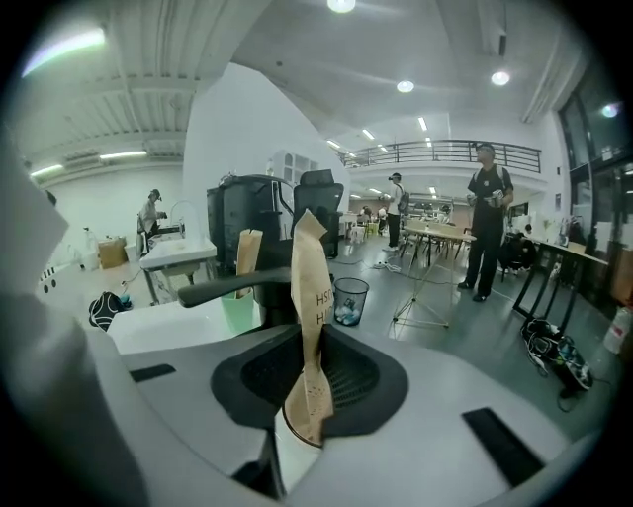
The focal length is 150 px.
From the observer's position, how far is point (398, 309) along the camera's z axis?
3.696 feet

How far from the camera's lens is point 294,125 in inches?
102.98

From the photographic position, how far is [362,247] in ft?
11.137

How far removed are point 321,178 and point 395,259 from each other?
1.938 m

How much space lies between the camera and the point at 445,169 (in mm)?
3718

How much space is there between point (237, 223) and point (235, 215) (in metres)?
0.078

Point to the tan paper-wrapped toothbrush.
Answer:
(309, 296)

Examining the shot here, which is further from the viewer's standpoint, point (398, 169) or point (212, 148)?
point (398, 169)

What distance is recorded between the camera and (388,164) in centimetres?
482.8

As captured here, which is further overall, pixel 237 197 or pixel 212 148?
pixel 212 148

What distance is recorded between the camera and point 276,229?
1.420 m

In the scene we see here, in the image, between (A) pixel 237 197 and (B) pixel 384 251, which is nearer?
(A) pixel 237 197

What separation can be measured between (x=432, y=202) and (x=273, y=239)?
596.9cm

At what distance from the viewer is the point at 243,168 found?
6.585 ft

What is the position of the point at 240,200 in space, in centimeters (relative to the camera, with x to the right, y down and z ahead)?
(-65.7, -44.9, 119.3)

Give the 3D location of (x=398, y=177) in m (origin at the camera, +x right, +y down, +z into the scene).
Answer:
(1.753, -1.579, 2.768)

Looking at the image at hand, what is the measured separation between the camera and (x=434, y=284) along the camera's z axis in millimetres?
1531

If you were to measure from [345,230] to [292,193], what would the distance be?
2919 millimetres
